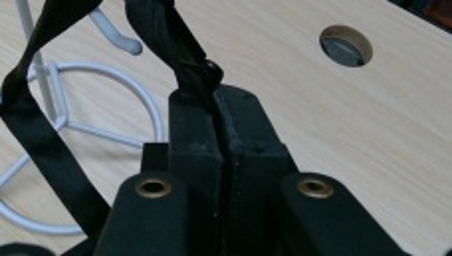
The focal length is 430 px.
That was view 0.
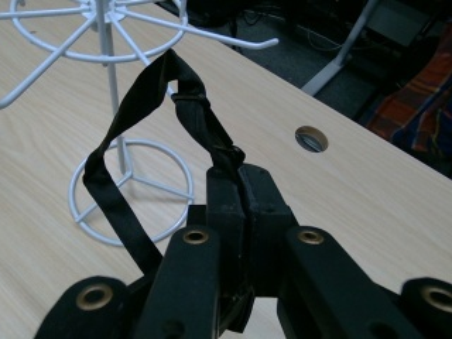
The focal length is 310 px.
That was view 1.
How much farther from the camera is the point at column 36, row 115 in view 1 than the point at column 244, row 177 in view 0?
29.1 cm

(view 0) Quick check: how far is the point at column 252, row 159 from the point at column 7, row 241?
24.6 cm

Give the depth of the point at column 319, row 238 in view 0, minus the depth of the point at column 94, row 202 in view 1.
-26.0 cm

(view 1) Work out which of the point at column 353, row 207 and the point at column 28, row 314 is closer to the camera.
The point at column 28, row 314

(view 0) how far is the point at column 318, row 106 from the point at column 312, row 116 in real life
1.2 cm

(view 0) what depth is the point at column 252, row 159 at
8.1 cm

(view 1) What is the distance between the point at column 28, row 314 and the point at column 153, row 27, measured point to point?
46.2 cm

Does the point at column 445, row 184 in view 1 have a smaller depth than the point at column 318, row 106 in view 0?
No

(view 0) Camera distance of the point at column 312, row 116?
36.0 cm

